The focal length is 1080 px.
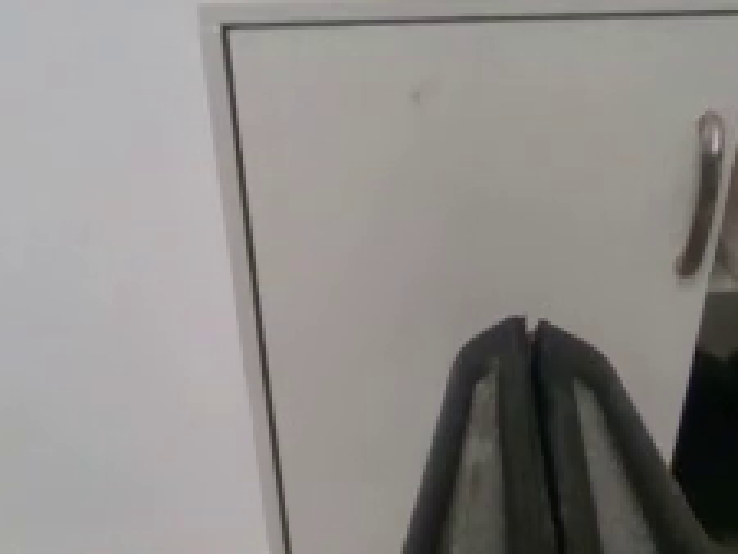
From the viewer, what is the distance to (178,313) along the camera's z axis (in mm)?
818

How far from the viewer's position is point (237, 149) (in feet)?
1.475

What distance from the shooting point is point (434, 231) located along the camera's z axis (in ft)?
1.589

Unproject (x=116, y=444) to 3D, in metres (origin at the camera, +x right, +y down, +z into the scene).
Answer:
(-0.205, 0.138, 0.891)

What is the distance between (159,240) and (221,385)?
0.447ft

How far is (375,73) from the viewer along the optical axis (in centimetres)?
43.9

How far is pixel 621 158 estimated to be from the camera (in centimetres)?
47.3

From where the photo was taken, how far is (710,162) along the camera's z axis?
0.469m

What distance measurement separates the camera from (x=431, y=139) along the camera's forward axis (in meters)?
0.458

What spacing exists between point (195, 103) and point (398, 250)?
0.931ft

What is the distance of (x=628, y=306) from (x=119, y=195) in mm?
386

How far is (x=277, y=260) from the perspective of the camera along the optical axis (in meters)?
0.483

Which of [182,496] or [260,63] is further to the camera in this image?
[182,496]

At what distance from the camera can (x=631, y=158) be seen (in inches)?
18.63

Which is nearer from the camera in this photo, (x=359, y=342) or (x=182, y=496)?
(x=359, y=342)

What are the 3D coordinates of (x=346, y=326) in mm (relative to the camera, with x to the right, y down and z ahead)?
(-10, 24, 509)

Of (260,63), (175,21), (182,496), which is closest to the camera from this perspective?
(260,63)

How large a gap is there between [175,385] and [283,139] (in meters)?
0.446

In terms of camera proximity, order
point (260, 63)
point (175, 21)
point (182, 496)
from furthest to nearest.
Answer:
point (182, 496) → point (175, 21) → point (260, 63)

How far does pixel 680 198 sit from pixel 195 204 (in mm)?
380

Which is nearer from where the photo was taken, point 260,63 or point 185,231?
point 260,63

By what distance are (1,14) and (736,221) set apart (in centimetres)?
45.6

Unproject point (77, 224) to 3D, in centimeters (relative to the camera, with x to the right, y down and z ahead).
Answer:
(-20.0, -3.5, 77.2)
